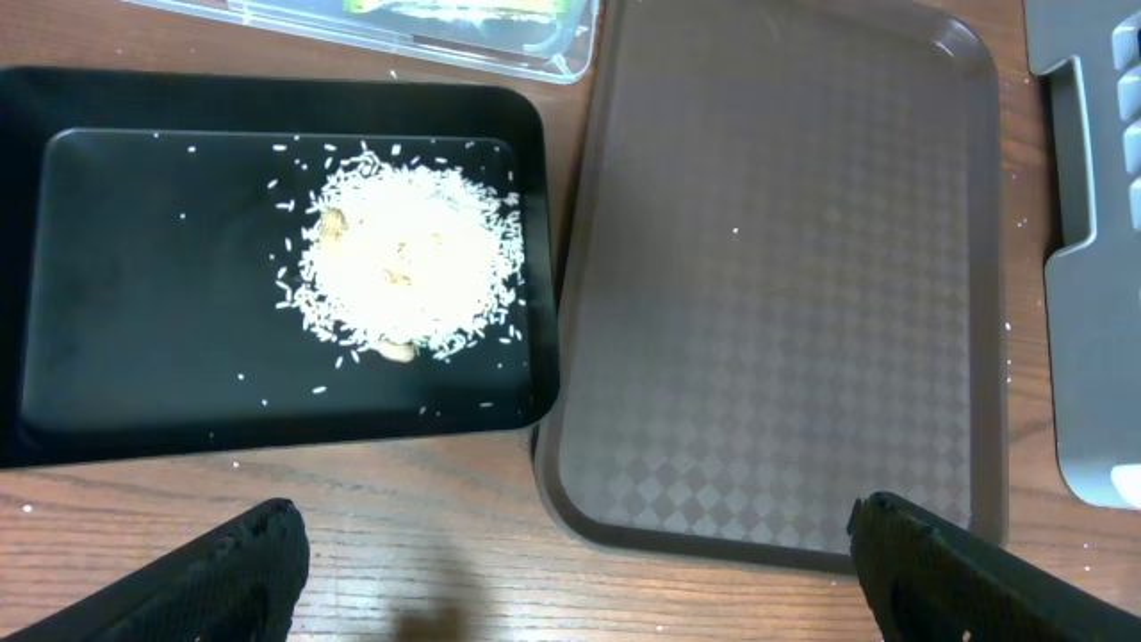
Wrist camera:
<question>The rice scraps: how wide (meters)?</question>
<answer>0.119</answer>
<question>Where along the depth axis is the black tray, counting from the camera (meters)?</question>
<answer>0.286</answer>
